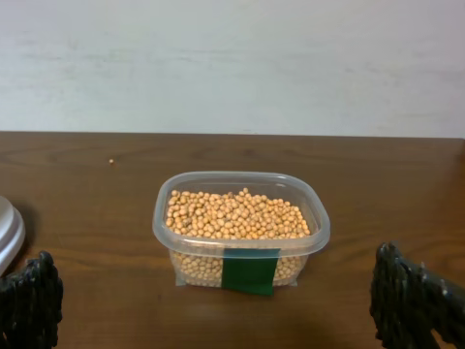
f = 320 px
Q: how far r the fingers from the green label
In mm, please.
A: 197
